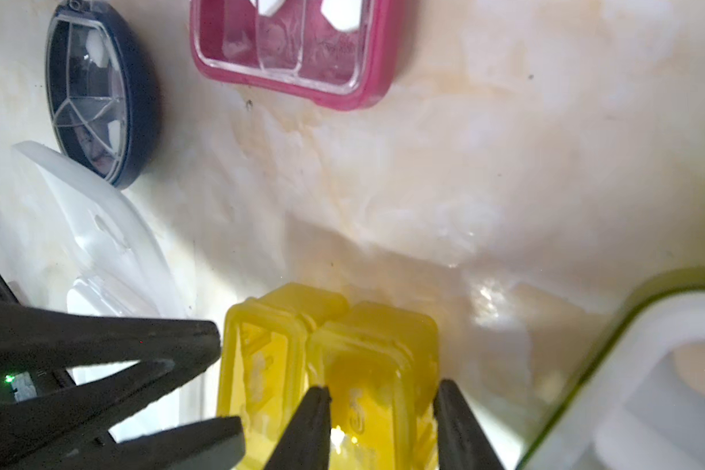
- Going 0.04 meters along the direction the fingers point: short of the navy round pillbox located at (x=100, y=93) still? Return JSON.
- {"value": true}
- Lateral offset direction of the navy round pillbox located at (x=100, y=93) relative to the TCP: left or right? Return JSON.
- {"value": "left"}
